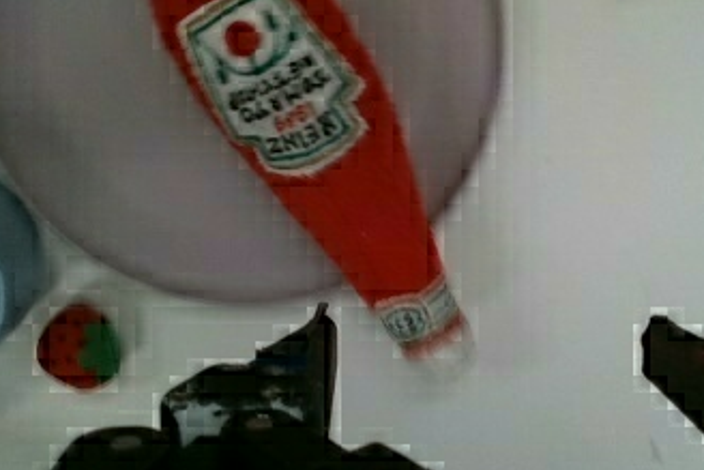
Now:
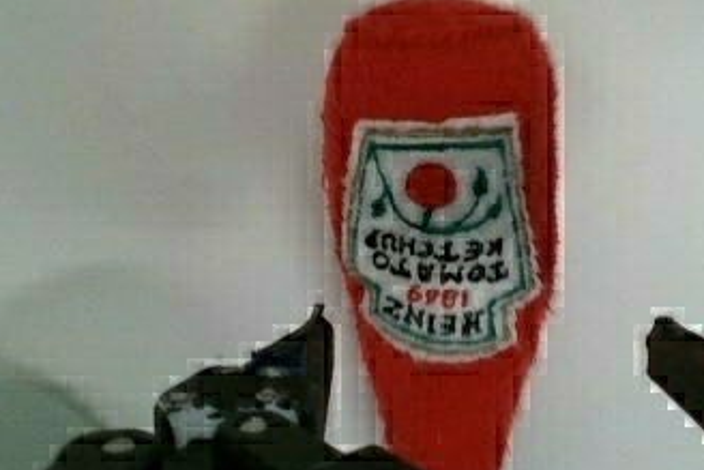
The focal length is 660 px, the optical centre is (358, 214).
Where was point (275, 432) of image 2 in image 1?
on the gripper
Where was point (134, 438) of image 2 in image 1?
on the gripper
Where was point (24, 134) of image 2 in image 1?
out of view
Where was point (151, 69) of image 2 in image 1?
out of view
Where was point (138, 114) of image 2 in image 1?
out of view
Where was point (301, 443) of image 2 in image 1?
on the gripper
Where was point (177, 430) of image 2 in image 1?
on the gripper
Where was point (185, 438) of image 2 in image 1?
on the gripper
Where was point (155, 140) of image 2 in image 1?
out of view
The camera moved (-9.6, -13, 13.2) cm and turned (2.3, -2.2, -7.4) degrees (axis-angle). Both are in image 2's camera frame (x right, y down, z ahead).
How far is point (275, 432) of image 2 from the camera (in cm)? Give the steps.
Same point in image 1: it moves with the camera, so can't triangulate
Depth ≈ 10.0 cm
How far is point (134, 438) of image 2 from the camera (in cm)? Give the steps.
Same point in image 1: it moves with the camera, so can't triangulate
Depth ≈ 9.6 cm
